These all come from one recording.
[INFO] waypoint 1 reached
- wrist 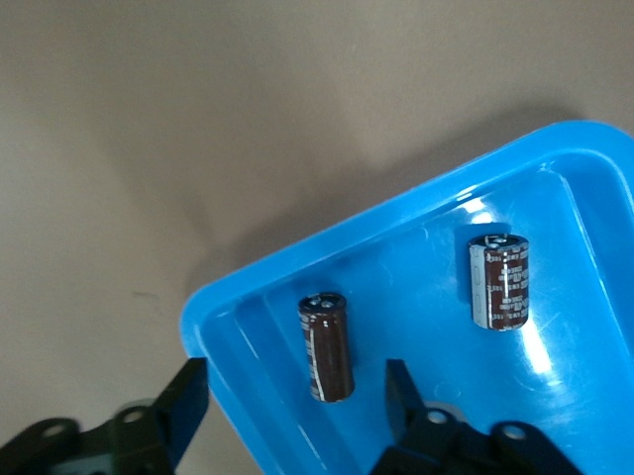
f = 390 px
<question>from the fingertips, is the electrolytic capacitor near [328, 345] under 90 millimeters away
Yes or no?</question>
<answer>yes</answer>
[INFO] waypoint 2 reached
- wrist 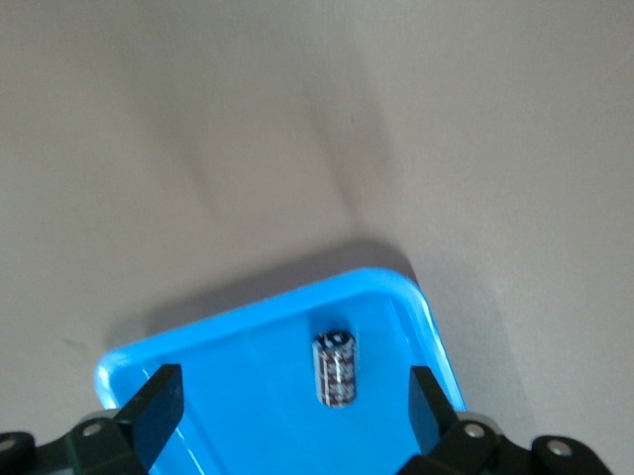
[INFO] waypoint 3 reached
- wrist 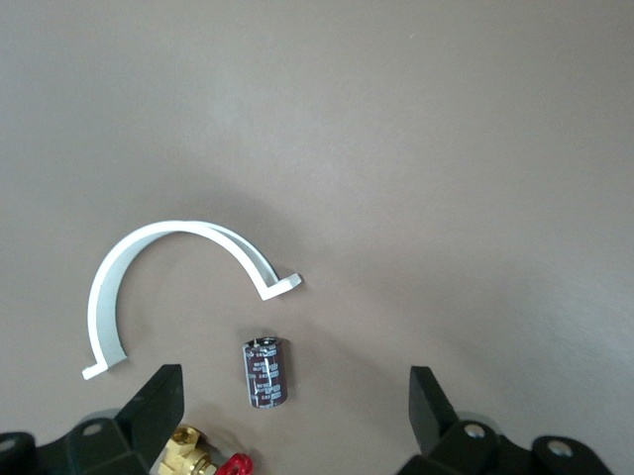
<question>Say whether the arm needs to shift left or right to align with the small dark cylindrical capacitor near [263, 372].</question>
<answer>left</answer>
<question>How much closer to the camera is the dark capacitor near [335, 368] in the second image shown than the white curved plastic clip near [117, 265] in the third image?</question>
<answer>51 millimeters</answer>
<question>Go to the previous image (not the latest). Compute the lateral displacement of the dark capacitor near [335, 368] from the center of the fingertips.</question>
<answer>21 millimeters right</answer>
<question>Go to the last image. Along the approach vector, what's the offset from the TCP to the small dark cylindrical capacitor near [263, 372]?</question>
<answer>approx. 117 millimeters</answer>
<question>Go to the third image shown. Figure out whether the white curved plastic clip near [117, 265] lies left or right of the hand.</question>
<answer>left</answer>
